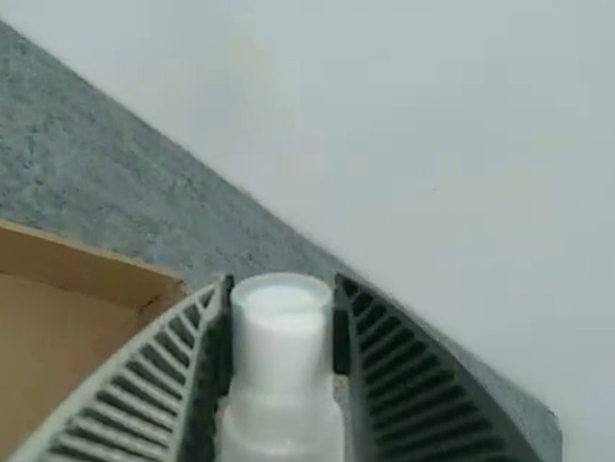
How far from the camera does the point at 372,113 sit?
55.4 centimetres

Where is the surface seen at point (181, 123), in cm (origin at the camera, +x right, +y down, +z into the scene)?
(-11.2, -9.5, 58.1)

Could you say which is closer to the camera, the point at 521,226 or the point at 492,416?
the point at 492,416

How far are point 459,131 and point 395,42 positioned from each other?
0.325ft

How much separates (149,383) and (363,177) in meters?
0.519

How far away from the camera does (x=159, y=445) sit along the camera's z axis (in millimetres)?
89

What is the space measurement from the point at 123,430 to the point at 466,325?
0.689m

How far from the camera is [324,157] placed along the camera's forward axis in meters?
0.597

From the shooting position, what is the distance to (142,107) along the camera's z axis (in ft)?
1.862

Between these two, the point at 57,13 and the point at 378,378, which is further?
the point at 57,13

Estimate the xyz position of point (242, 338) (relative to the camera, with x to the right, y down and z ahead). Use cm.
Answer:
(-1.3, 2.1, 12.7)

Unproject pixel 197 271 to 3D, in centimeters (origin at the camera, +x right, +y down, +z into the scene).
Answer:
(-8.9, 3.3, 53.1)

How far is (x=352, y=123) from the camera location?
566 mm

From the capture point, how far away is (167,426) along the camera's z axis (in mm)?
92

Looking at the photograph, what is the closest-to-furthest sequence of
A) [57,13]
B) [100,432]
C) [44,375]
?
[100,432] < [44,375] < [57,13]

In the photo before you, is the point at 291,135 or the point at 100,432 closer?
the point at 100,432

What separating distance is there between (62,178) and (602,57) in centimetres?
40.5

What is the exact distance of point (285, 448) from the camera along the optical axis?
0.427ft

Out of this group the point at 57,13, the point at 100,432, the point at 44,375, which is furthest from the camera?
the point at 57,13

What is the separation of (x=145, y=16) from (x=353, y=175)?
8.92 inches

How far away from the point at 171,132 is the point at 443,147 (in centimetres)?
24.1

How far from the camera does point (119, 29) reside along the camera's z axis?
53.3 centimetres

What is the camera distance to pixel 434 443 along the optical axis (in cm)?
8.9
